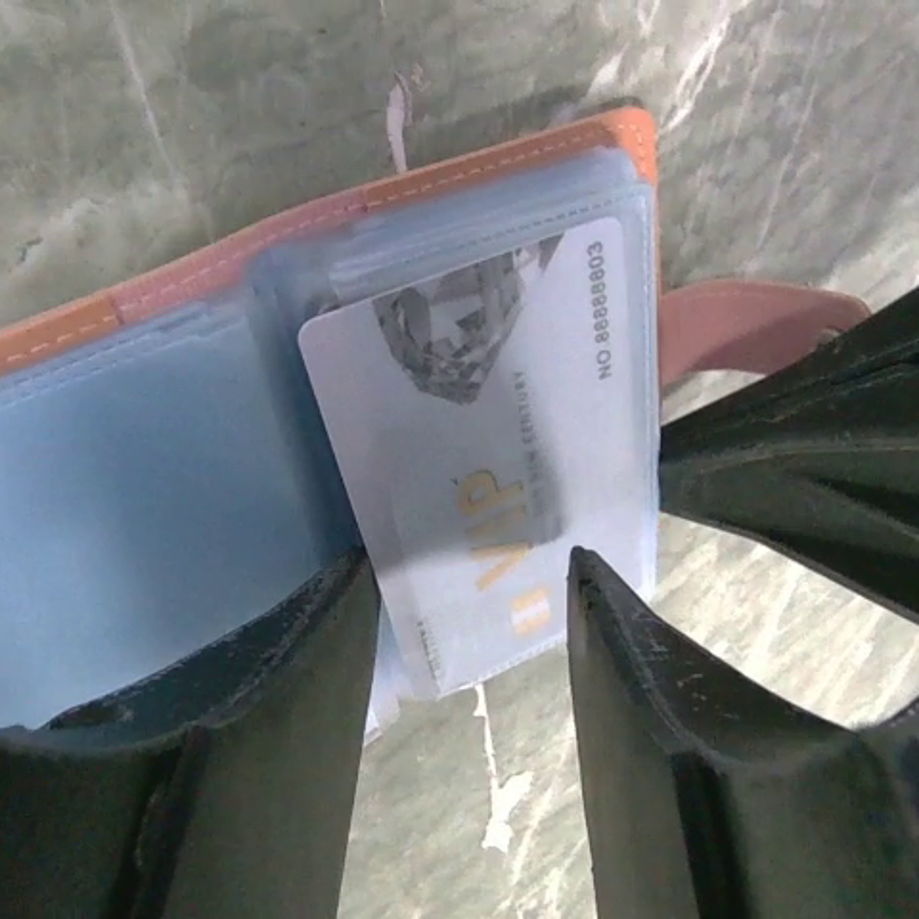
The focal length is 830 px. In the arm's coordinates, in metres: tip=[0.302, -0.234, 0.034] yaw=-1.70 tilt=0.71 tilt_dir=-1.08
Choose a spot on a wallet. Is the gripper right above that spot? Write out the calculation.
Wallet: at (27, 515)
Spot straight below the gripper: (473, 561)
Offset right in the image ≈ -0.064 m
Offset up in the image ≈ 0.028 m
Image right, in the arm's axes = (cos(yaw), sin(yaw)) = (cos(-1.70), sin(-1.70)) = (-0.129, -0.992)
Image up, in the arm's axes = (-sin(yaw), cos(yaw)) = (0.992, -0.129)
Move = offset right × image right + offset up × image up = -0.064 × (-0.129, -0.992) + 0.028 × (0.992, -0.129) = (0.036, 0.060) m
Target = tip + move = (0.302, -0.234) + (0.036, 0.060) = (0.338, -0.174) m
Length of the move = √(0.036² + 0.060²) = 0.070 m
Lined up (within 0.02 m)? 0.070 ≥ 0.02, so no
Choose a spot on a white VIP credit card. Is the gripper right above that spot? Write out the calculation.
White VIP credit card: at (483, 372)
Spot straight below the gripper: (473, 561)
Offset right in the image ≈ 0.001 m
Offset up in the image ≈ 0.037 m
Image right, in the arm's axes = (cos(yaw), sin(yaw)) = (cos(-1.70), sin(-1.70)) = (-0.129, -0.992)
Image up, in the arm's axes = (-sin(yaw), cos(yaw)) = (0.992, -0.129)
Move = offset right × image right + offset up × image up = 0.001 × (-0.129, -0.992) + 0.037 × (0.992, -0.129) = (0.037, -0.006) m
Target = tip + move = (0.302, -0.234) + (0.037, -0.006) = (0.339, -0.240) m
Length of the move = √(0.037² + (-0.006)²) = 0.037 m
Lined up (within 0.02 m)? 0.037 ≥ 0.02, so no
